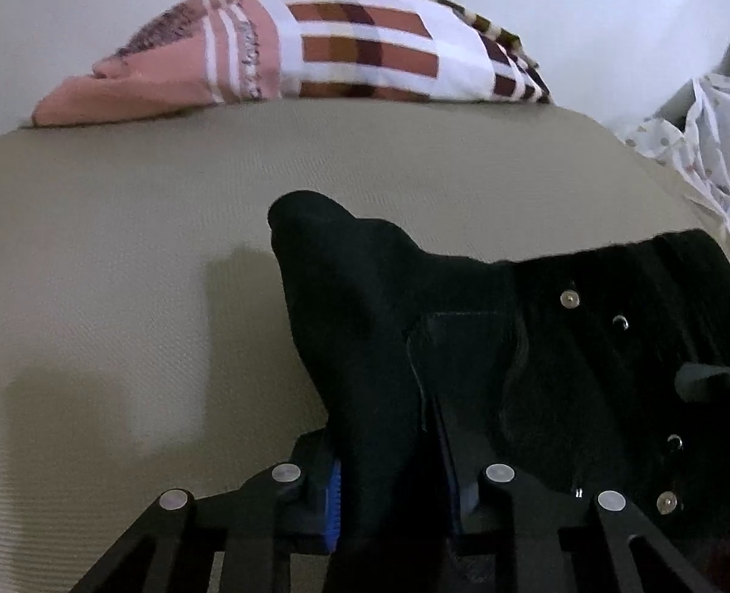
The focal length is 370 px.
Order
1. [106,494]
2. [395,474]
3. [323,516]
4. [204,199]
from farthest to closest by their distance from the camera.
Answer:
[204,199]
[106,494]
[395,474]
[323,516]

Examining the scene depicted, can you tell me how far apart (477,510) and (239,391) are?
13.1 centimetres

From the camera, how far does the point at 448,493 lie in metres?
0.07

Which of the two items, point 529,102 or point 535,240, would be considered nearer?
point 535,240

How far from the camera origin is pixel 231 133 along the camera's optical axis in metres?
0.31

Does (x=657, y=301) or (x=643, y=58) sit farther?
(x=643, y=58)

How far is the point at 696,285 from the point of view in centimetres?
13.3

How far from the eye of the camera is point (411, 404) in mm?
108

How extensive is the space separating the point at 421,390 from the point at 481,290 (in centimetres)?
5.0

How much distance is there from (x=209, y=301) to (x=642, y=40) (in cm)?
100.2

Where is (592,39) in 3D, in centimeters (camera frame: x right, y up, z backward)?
(46.3, 54.8, -53.9)

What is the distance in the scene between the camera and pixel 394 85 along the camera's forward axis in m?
0.37

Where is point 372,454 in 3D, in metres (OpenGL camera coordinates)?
(0.002, -0.043, -0.096)

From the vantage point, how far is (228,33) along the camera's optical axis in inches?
11.57

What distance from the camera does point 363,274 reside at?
127mm

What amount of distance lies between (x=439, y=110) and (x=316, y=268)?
1.196 feet

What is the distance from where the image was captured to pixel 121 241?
0.701ft

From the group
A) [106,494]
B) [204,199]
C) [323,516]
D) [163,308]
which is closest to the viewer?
[323,516]

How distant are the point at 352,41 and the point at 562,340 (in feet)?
1.16

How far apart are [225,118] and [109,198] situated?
14.5 cm

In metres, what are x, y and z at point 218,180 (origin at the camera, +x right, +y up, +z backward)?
(-0.113, 0.089, -0.263)

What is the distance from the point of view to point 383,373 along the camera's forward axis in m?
0.11

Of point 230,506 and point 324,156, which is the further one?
point 324,156
